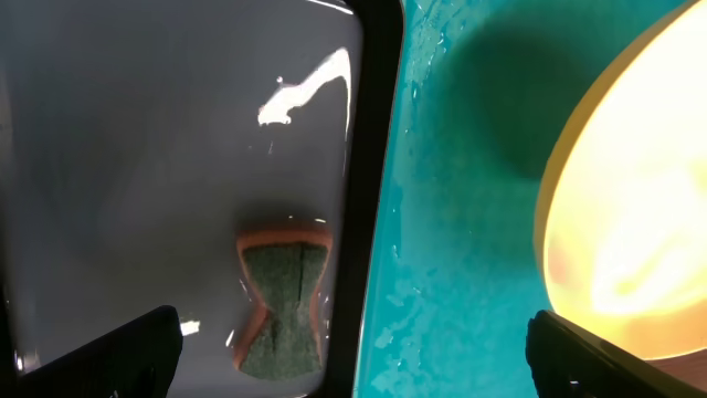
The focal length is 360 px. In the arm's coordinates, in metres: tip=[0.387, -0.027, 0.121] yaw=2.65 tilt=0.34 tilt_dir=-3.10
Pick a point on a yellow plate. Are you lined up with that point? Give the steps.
Yellow plate: pixel (640, 200)
Where the gripper would land: (290, 200)
Offset right in the picture ≈ 0.155 m
Offset up in the picture ≈ 0.013 m
Picture right, in the arm's axes = (cos(yaw), sin(yaw)) = (cos(2.65), sin(2.65)) = (-0.882, 0.472)
Picture up, in the arm's axes = (-sin(yaw), cos(yaw)) = (-0.472, -0.882)
Move = offset right · picture right + offset up · picture up = 0.155 · (-0.882, 0.472) + 0.013 · (-0.472, -0.882) = (-0.143, 0.062) m
Goal = tip + move = (0.387, -0.027) + (-0.143, 0.062) = (0.244, 0.035) m
Length of the move = √((-0.143)² + 0.062²) = 0.156 m
Lined up (within 0.02 m)? 0.156 ≥ 0.02, so no
